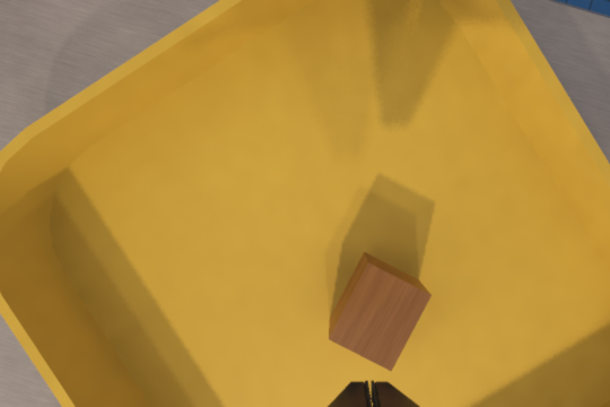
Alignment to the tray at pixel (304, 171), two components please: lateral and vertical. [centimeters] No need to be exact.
3 centimeters left and 7 centimeters up
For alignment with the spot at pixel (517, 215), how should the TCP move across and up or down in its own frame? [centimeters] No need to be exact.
8 centimeters right and 5 centimeters up
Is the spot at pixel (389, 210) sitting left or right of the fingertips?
Right
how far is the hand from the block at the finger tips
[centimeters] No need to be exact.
5 centimeters
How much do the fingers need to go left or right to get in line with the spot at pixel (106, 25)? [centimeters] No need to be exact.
12 centimeters left
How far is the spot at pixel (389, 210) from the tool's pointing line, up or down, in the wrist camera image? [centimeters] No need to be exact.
6 centimeters up
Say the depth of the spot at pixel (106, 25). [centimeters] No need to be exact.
23 centimeters
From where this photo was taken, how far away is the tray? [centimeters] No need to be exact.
22 centimeters
